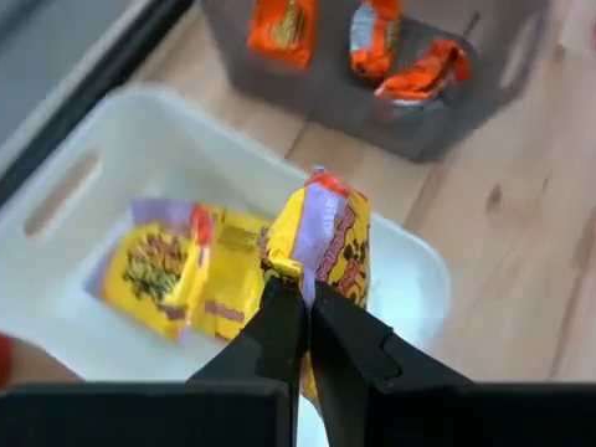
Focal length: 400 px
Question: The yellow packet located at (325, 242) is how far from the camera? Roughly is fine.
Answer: 10cm

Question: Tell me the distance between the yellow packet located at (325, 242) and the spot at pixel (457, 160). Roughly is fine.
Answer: 23cm

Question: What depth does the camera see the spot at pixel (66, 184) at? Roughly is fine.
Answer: 21cm

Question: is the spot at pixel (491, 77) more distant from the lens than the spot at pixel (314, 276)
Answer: yep

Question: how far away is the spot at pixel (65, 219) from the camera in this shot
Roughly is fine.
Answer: 21cm

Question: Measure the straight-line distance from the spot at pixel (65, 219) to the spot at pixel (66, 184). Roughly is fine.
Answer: 2cm

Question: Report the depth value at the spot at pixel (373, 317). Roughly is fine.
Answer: 8cm

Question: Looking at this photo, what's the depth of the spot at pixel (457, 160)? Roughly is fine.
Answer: 30cm

